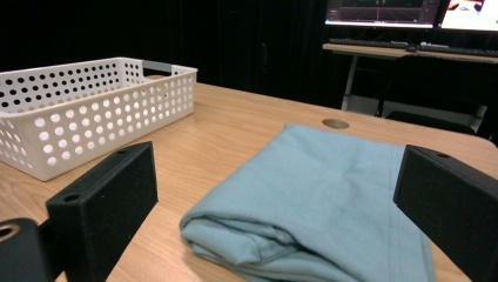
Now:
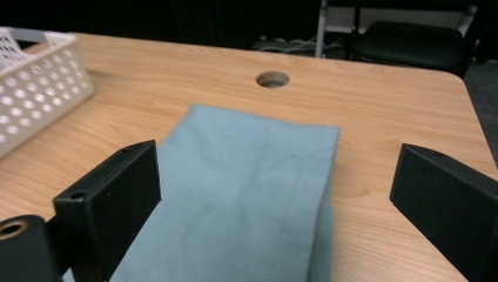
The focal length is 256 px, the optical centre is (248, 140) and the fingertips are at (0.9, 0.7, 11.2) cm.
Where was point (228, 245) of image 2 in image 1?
[347, 199]
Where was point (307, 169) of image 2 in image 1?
[394, 163]
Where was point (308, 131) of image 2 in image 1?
[388, 144]
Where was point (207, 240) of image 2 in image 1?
[328, 196]
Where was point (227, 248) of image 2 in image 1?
[346, 200]
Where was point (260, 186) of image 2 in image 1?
[360, 170]
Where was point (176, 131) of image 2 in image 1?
[282, 136]
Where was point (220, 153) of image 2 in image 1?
[322, 150]
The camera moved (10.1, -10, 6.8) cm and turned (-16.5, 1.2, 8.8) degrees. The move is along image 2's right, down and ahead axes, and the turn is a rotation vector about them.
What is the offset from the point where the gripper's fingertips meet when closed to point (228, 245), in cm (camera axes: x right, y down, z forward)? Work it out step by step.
Match in image 1: (347, 199)
Lens distortion: small
With the camera's turn undone = (347, 199) rotated by (16.5, -1.2, -8.8) degrees = (341, 109)
Shift in y = 109 - 245 = -136 px
Pixels from centre = 109 - 140 = -31 px
Depth = (focal length · move down - pixels from centre · move ahead) / shift = (256 · (-10) - (-31) · 6.8) / (-136) = (-2560 - (-210.8)) / (-136) = -2349.2 / (-136) = 17.3 cm
Right of the camera = (x - centre x) · depth / focal length = (228 - 248) · 17.3 / 256 = -1.4 cm
Down from the camera = (y - centre y) · depth / focal length = (245 - 140) · 17.3 / 256 = 7.1 cm
From the fingertips = (right, down, depth) - fingertips = (-1.4, 7.1, 17.3) - (0.9, 0.7, 11.2) = (-2.3, 6.4, 6.1) cm
Between the fingers? no
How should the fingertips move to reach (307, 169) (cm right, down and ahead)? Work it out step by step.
Match in image 1: (394, 163)
Lens distortion: small
With the camera's turn undone = (394, 163) rotated by (16.5, -1.2, -8.8) degrees = (387, 66)
Shift in y = 66 - 169 = -103 px
Pixels from centre = 66 - 140 = -74 px
Depth = (focal length · move down - pixels from centre · move ahead) / shift = (256 · (-10) - (-74) · 6.8) / (-103) = (-2560 - (-503.2)) / (-103) = -2056.8 / (-103) = 20.0 cm
Right of the camera = (x - centre x) · depth / focal length = (307 - 248) · 20.0 / 256 = 4.6 cm
Down from the camera = (y - centre y) · depth / focal length = (169 - 140) · 20.0 / 256 = 2.3 cm
From the fingertips = (right, down, depth) - fingertips = (4.6, 2.3, 20.0) - (0.9, 0.7, 11.2) = (3.7, 1.6, 8.8) cm
Between the fingers? no
